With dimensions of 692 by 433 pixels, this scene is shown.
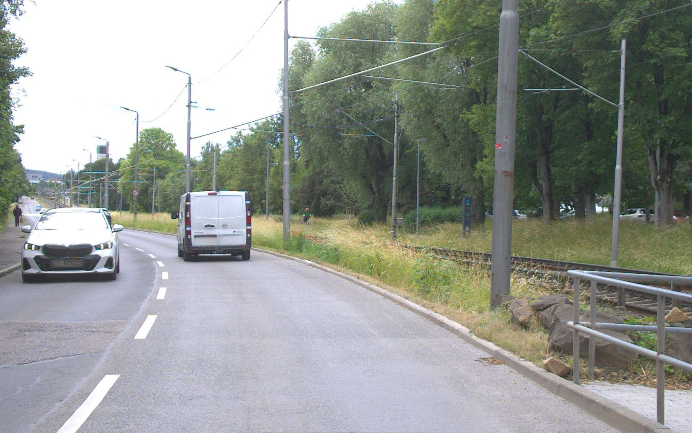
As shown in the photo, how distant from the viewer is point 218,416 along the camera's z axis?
351 inches

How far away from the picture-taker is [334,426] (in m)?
8.61

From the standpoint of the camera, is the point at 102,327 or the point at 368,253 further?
the point at 368,253

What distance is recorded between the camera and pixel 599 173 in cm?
5507

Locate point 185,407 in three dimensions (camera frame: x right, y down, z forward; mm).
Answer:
(-1190, 1455, 9286)

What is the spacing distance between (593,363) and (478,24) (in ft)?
161

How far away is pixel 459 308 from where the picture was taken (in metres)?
17.7

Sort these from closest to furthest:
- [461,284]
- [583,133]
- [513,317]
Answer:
1. [513,317]
2. [461,284]
3. [583,133]

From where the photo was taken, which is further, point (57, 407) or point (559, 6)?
point (559, 6)

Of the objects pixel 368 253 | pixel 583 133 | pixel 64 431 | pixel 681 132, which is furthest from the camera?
pixel 583 133

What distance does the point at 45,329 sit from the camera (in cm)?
1493

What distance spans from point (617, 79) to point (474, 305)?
3290cm

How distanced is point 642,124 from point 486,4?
1098 cm

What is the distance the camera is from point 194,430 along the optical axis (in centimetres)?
837

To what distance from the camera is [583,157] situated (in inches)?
2192

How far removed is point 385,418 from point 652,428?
6.28 feet

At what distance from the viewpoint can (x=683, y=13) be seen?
1827 inches

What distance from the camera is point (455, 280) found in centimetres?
2021

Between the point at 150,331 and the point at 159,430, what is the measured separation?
20.6 feet

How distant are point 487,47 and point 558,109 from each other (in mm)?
5978

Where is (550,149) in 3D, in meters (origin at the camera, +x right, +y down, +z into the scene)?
(9.66, -2.90, 57.68)

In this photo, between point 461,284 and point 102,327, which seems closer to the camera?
point 102,327

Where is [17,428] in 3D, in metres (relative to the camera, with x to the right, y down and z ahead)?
(-2.21, 1.45, 8.35)
